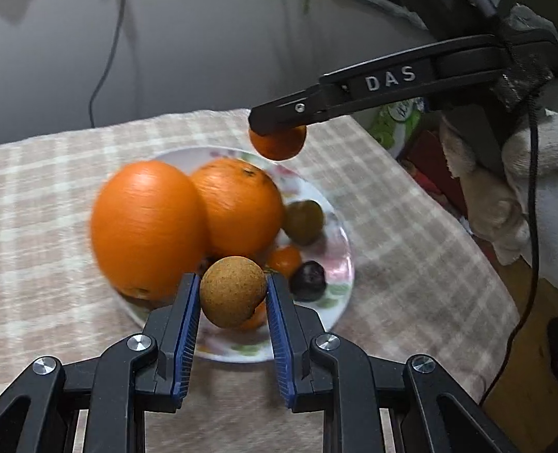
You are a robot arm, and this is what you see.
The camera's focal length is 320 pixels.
- Tell me the distance from the camera to the point at [362, 365]. Use a full sentence.
- Along the camera's viewing axis, the point at [362, 365] is 7.4 cm out.
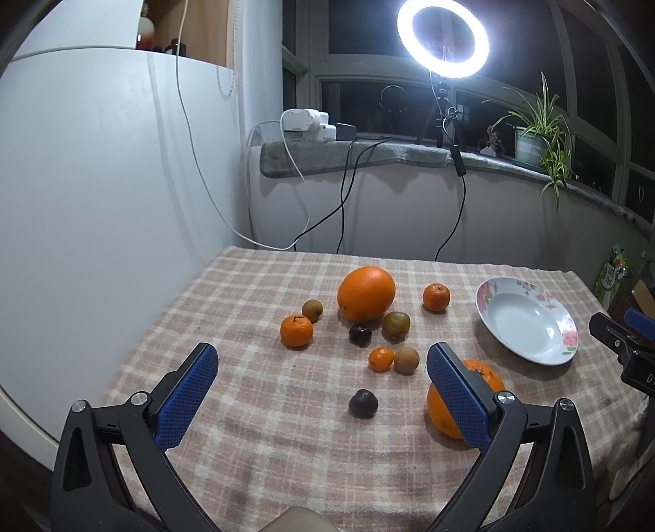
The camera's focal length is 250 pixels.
- Tell me the distance from the camera to the point at [213, 282]. Use a full sentence.
- Along the camera's viewing axis, the point at [213, 282] is 38.4 cm out.
